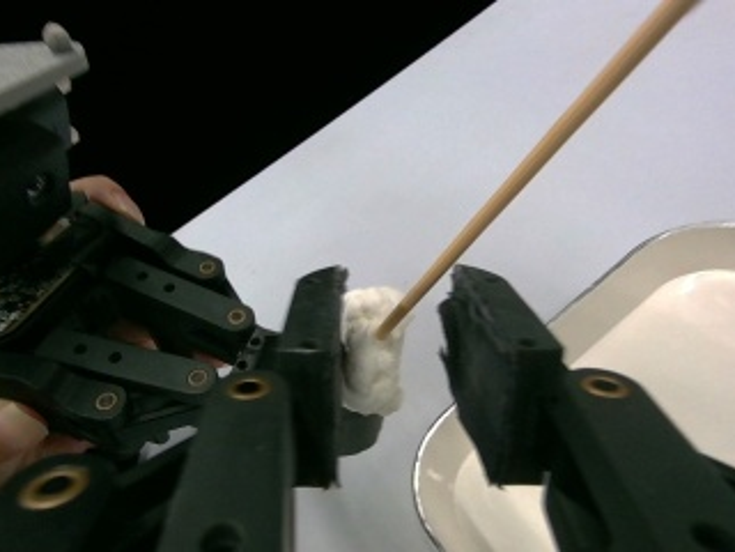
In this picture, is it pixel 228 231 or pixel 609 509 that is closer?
pixel 609 509

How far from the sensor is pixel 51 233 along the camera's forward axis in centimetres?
14.1

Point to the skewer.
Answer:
(538,150)

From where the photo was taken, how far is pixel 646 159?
246 millimetres

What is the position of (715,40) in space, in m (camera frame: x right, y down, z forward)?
(0.197, -0.133, 0.286)

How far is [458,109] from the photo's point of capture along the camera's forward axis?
372 mm

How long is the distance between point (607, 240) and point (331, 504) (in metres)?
0.161

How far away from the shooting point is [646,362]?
17.4 centimetres

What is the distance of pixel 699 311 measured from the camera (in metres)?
0.178

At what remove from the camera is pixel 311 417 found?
7.1 cm

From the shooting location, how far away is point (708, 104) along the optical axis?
252mm

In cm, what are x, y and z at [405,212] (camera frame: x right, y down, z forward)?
(2.3, -3.9, 30.9)

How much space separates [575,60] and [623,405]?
0.341 meters

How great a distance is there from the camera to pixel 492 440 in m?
0.079

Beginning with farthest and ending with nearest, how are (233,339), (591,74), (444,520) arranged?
1. (591,74)
2. (444,520)
3. (233,339)

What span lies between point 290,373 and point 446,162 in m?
0.280

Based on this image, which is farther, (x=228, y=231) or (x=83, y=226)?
(x=228, y=231)

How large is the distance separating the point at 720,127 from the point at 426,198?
0.150 meters
